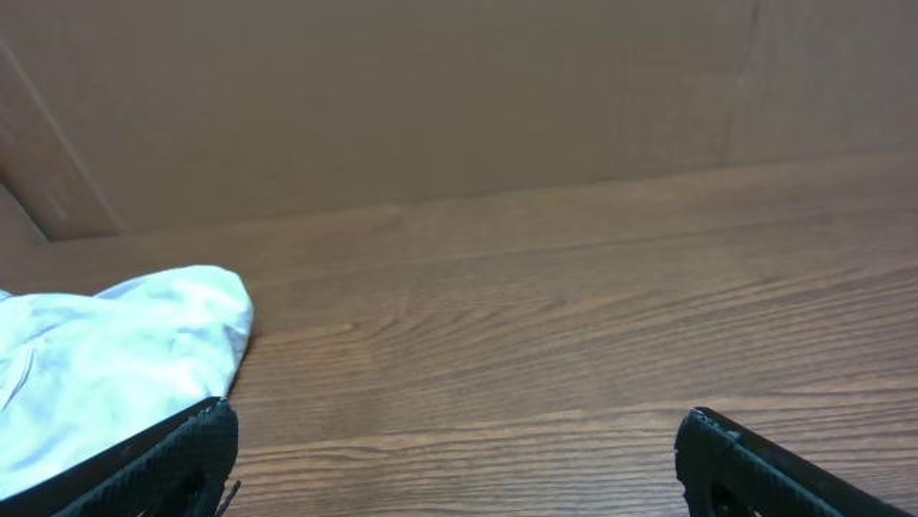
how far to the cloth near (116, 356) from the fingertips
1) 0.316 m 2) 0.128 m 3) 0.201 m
1
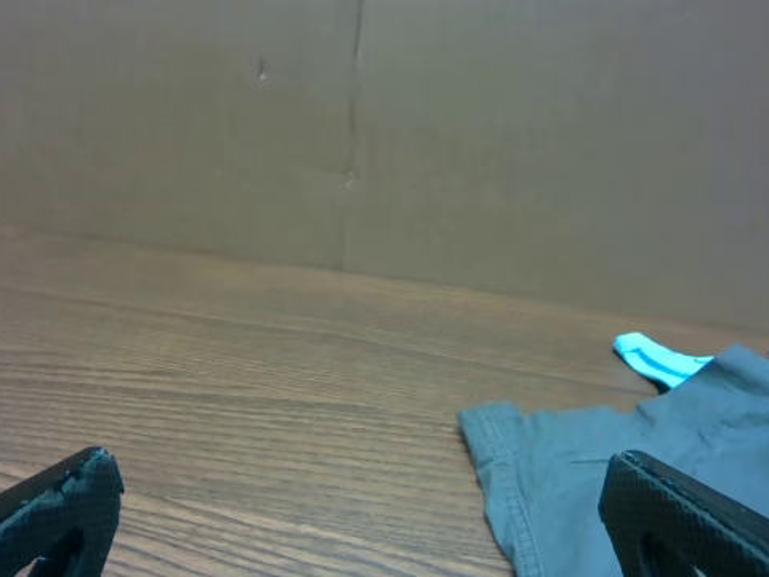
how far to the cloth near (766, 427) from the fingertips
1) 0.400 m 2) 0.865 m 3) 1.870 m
1
